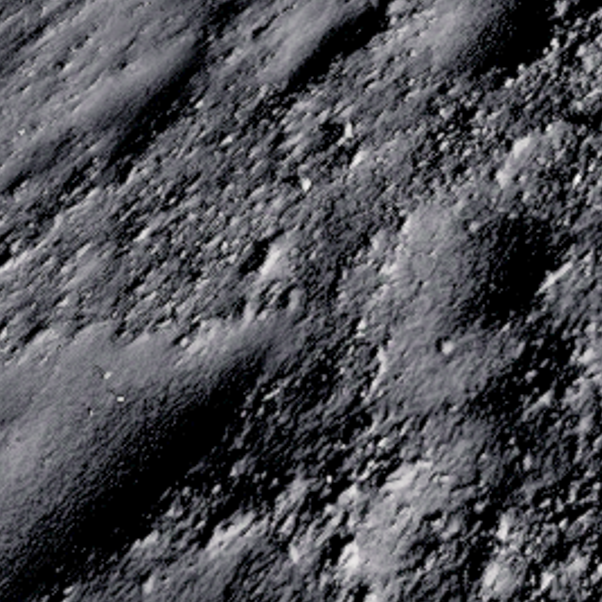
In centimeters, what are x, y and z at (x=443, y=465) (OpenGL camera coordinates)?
(39, -45, -190)

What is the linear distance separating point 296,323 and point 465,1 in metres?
1.88

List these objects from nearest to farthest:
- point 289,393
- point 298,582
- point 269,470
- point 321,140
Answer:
point 298,582 → point 269,470 → point 289,393 → point 321,140

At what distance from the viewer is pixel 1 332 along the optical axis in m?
3.59

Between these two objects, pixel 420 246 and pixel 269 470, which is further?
pixel 420 246

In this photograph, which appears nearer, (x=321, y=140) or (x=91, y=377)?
(x=91, y=377)

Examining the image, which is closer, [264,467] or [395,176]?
[264,467]

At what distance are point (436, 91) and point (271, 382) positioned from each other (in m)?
1.47

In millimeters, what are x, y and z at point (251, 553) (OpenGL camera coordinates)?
(-127, -720, -2068)

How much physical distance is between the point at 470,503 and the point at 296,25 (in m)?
3.12

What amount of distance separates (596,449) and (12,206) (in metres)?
3.68

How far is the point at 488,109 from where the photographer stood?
2.79 m

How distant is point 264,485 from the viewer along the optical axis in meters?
2.19

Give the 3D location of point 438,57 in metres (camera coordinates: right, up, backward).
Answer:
(0.63, 1.08, -3.21)

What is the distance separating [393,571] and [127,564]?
909 millimetres

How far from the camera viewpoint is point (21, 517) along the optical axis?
269cm

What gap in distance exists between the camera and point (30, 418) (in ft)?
9.99

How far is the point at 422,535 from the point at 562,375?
1.87ft

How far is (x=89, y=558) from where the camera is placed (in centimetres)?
240

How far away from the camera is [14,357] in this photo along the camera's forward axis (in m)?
3.39

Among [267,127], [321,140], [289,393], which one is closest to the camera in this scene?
[289,393]

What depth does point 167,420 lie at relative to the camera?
261cm

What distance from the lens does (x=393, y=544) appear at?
1.84 metres
